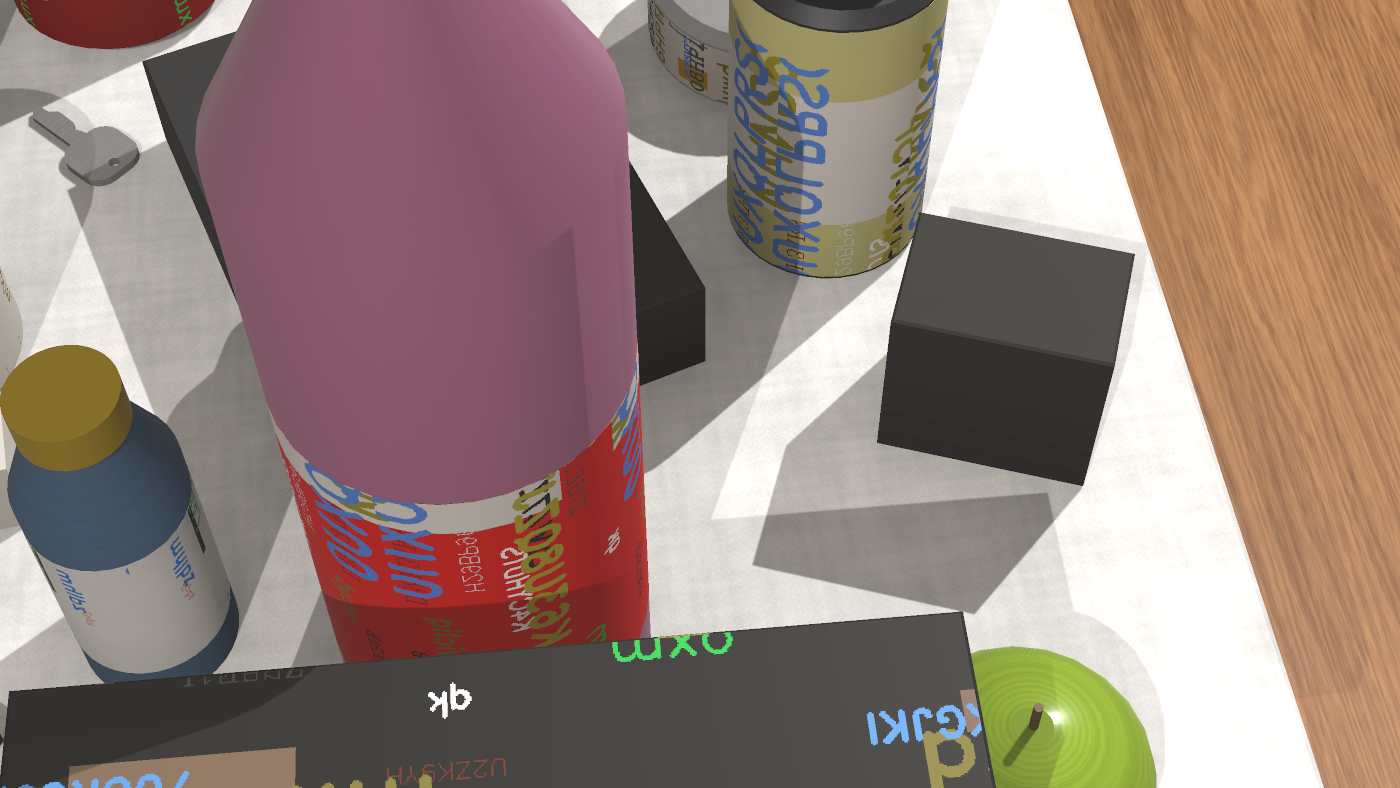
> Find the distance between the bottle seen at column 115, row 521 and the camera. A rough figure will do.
Close to 0.55 m.
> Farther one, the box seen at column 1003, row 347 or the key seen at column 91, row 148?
The key is deeper.
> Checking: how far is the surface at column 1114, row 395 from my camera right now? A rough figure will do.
Maybe 0.68 m.
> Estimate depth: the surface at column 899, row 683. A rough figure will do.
It's 0.44 m away.
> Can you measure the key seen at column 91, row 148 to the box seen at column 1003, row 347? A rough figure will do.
roughly 0.33 m
